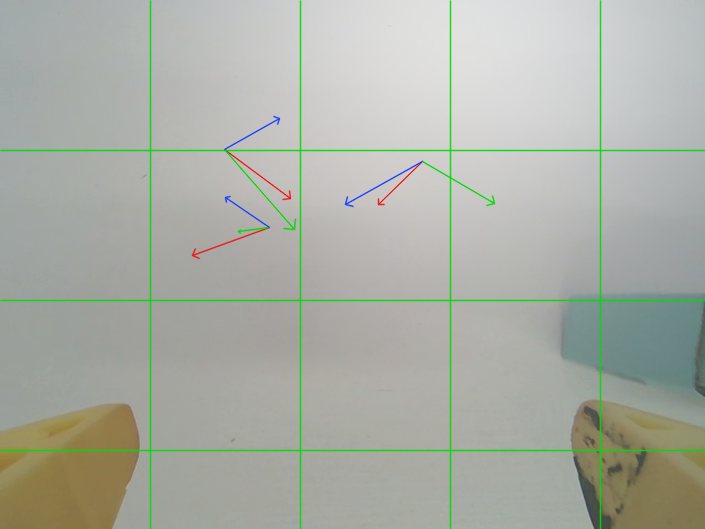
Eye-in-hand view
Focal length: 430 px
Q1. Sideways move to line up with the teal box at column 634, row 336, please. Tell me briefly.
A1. Should be 0.139 meters right.

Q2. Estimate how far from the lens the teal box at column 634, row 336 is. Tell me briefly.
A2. 0.213 meters or so.

